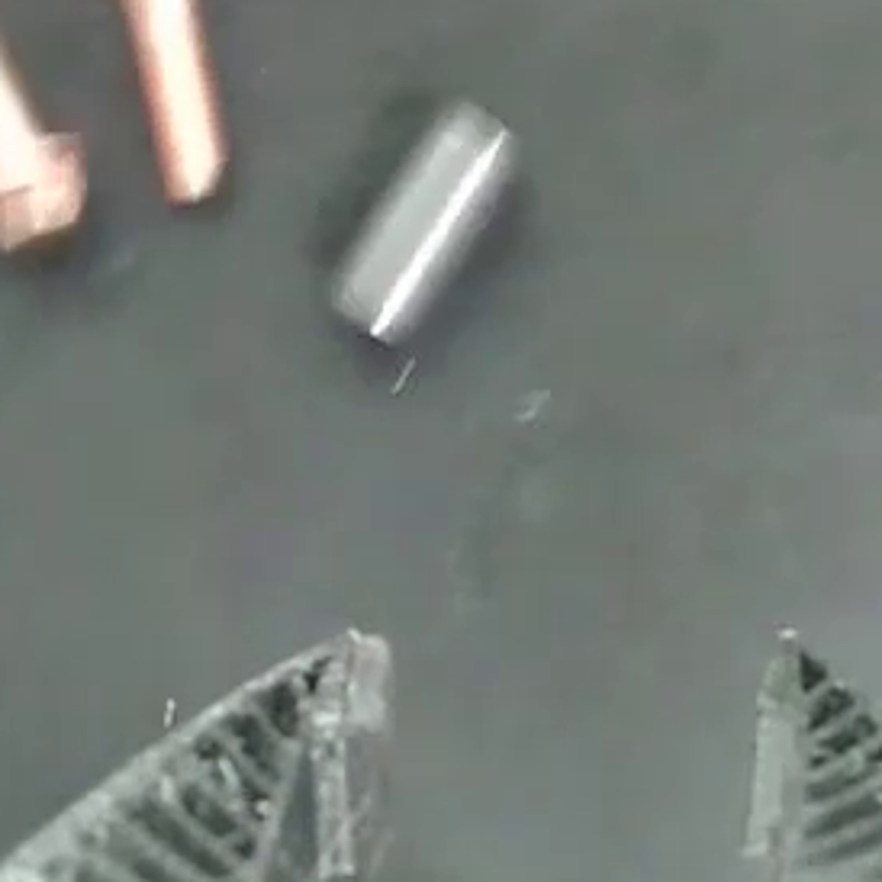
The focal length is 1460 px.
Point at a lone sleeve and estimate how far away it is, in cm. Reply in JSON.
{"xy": [420, 214], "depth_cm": 23.0}
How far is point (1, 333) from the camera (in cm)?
25.1
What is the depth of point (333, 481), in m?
0.251
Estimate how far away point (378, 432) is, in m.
0.250
